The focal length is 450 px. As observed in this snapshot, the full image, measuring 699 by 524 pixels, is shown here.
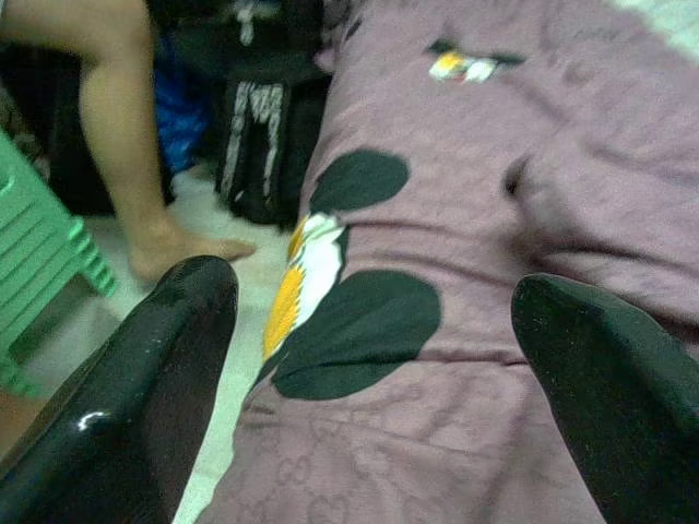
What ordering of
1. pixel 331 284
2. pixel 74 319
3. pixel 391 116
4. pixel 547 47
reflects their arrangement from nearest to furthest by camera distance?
pixel 331 284 < pixel 391 116 < pixel 547 47 < pixel 74 319

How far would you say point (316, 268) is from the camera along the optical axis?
12.24 inches

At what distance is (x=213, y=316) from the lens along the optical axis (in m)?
0.083

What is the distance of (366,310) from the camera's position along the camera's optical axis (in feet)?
0.841

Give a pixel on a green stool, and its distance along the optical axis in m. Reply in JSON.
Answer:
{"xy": [43, 273], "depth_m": 0.752}

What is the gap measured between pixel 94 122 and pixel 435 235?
2.041 feet

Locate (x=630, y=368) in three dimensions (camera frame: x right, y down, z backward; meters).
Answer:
(0.041, 0.016, -0.064)

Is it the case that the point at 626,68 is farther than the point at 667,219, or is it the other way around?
the point at 626,68

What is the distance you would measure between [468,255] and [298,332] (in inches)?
4.53

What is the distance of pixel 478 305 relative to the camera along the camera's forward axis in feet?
0.805

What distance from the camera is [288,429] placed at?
0.207m

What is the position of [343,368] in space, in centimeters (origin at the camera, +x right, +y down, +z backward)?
(-0.3, 5.6, -22.8)

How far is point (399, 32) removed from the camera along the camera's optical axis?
67.7cm

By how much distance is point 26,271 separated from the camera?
0.724 m

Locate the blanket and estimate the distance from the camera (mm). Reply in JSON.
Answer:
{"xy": [362, 328], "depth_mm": 245}

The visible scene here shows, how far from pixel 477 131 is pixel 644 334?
0.375 m

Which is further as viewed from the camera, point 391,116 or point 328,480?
point 391,116

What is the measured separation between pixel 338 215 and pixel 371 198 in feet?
0.097

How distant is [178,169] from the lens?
3.970ft
